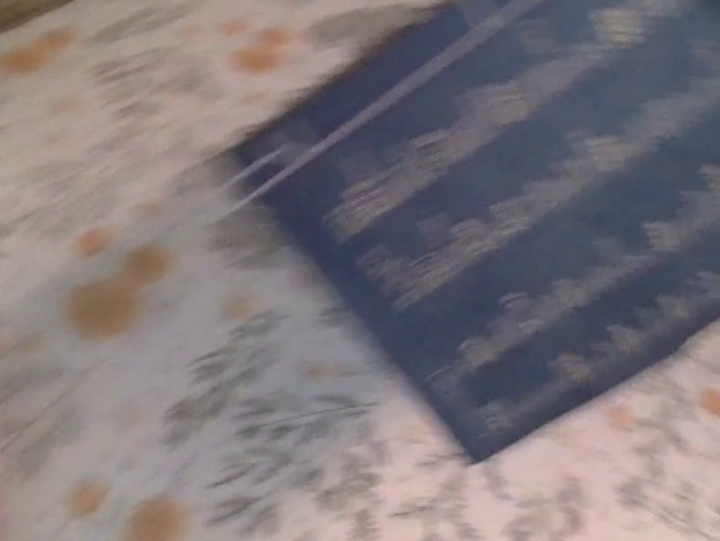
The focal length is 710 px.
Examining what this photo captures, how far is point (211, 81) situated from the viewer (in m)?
0.593

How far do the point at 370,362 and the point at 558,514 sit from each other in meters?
0.136

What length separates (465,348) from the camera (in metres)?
0.205

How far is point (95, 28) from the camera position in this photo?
62.9cm

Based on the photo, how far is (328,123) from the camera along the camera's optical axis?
174 millimetres

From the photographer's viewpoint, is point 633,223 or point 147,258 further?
point 147,258

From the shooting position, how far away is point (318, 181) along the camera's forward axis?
17.9cm

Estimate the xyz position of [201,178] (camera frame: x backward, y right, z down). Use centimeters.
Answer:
(-51.3, -11.0, -6.4)

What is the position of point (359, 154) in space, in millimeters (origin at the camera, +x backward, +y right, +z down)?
(-177, 0, -28)

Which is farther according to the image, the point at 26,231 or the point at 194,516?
the point at 26,231

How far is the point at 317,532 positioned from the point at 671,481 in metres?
0.199

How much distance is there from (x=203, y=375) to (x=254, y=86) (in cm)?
28.1

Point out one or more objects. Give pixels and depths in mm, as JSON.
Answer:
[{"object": "blue book", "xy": [603, 194], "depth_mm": 189}]

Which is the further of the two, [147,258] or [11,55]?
[11,55]

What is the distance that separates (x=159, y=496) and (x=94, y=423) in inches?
2.22

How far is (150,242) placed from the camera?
0.467 metres

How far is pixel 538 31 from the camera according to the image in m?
0.171

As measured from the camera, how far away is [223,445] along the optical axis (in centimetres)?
37.4
